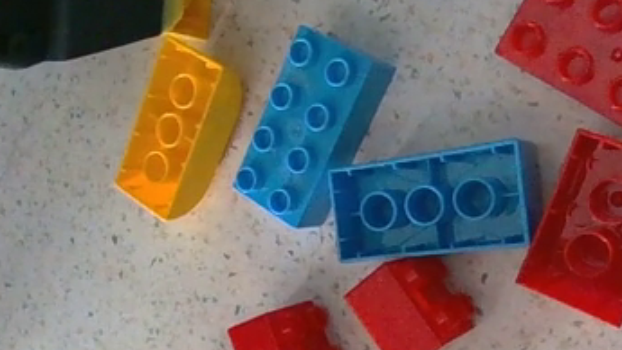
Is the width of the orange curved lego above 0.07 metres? No.
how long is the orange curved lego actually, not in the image 0.063 metres.
